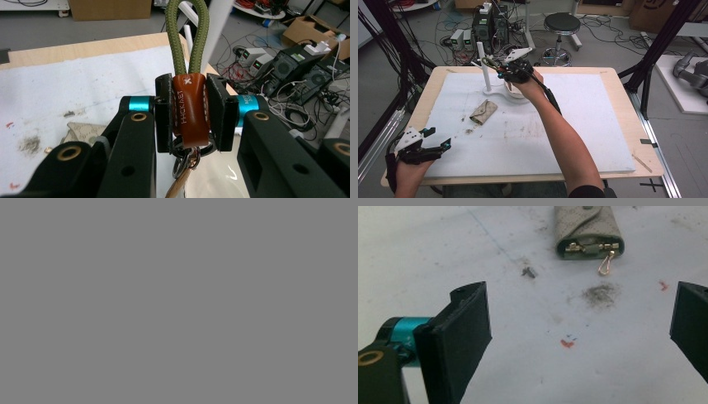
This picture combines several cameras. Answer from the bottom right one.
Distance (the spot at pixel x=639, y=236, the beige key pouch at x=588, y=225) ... 6.5 cm
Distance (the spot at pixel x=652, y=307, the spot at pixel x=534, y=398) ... 11.1 cm
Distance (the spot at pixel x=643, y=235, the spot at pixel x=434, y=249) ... 21.6 cm
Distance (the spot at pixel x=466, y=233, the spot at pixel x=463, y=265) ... 5.7 cm
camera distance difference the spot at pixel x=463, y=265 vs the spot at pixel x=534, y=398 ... 9.1 cm
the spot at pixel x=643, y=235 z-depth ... 24.9 cm
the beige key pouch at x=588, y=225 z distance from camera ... 22.3 cm
